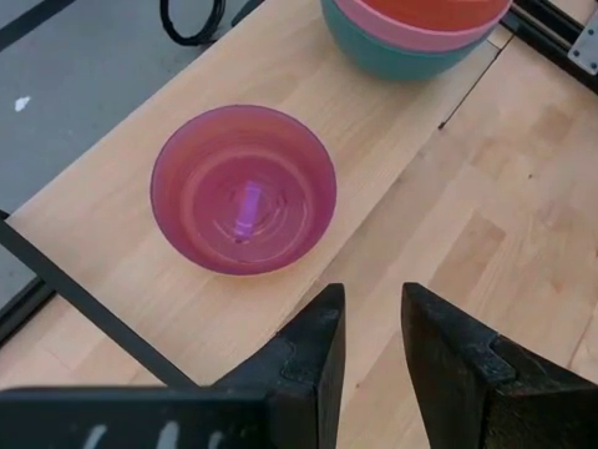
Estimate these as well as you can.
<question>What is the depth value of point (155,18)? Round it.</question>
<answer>~156 centimeters</answer>
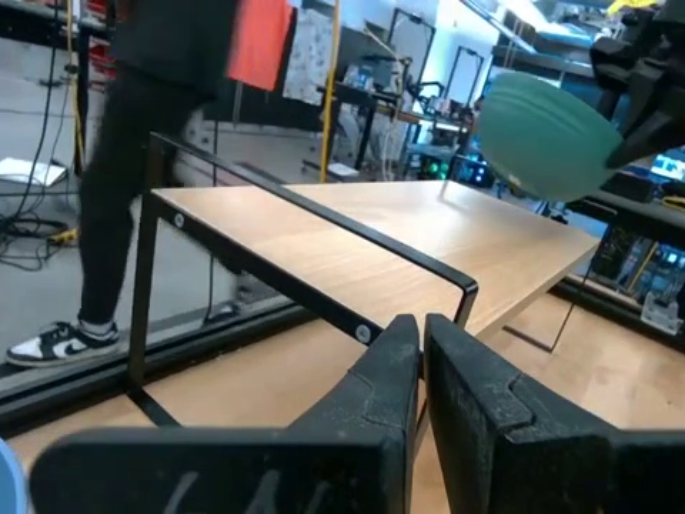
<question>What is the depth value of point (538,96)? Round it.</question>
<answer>~37 centimeters</answer>
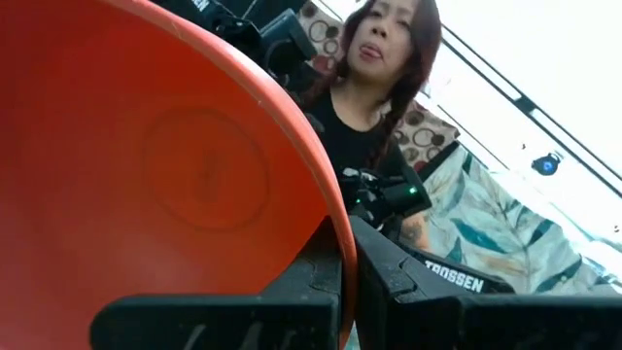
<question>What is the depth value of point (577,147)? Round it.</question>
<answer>~213 centimeters</answer>
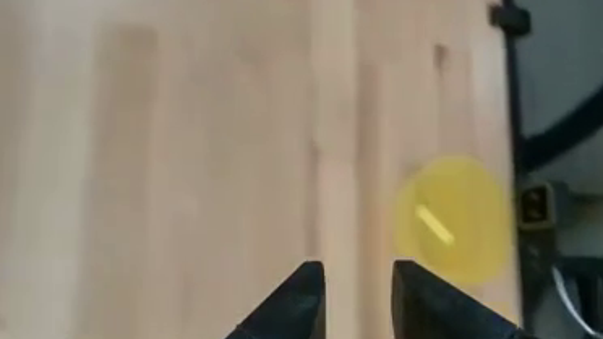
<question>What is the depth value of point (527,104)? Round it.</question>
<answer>~59 centimeters</answer>
